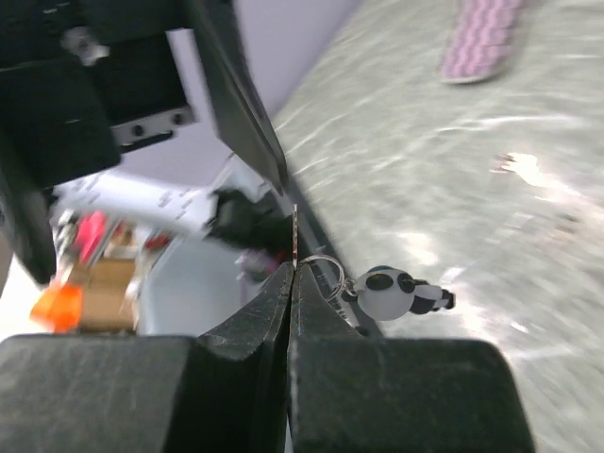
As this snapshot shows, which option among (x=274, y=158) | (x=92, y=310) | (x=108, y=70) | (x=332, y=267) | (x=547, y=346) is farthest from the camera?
(x=92, y=310)

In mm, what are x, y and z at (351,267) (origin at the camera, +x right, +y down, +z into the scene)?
(61, 61, 530)

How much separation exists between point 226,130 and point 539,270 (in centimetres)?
34.0

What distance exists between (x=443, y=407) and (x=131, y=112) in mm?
196

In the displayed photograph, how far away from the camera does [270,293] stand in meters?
0.107

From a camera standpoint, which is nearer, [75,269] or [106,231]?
[106,231]

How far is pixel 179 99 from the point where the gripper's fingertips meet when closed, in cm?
11.3

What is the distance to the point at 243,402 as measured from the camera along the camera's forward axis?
0.054m

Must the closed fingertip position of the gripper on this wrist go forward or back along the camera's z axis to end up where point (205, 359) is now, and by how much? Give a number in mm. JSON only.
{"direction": "back", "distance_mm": 112}

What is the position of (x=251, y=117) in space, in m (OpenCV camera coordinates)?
(-0.021, -0.040, 0.138)

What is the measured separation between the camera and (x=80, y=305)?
7.101 ft

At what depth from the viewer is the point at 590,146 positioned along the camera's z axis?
0.361 m

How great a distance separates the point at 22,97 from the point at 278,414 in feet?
0.530

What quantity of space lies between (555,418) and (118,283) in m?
2.517

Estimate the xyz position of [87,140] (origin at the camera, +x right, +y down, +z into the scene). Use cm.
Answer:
(-10.1, -3.8, 16.7)

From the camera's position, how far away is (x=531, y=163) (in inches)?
15.53

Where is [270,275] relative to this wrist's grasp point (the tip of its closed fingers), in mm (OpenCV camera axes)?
(-62, 70, 498)

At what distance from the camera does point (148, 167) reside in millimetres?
791

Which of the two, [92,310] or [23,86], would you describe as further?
[92,310]

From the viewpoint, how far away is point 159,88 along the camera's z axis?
0.185m

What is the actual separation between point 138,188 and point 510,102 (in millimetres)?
483

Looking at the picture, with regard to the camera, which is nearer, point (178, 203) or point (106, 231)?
point (178, 203)

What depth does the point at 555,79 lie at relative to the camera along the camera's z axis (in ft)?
1.313

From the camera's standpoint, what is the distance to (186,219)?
52.5 cm

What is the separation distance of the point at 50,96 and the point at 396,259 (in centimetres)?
40.8

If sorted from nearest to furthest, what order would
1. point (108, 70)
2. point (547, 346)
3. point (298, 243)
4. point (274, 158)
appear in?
point (274, 158) < point (108, 70) < point (547, 346) < point (298, 243)

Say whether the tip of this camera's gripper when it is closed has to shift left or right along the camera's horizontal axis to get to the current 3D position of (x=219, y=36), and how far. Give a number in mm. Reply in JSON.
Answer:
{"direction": "left", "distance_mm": 30}
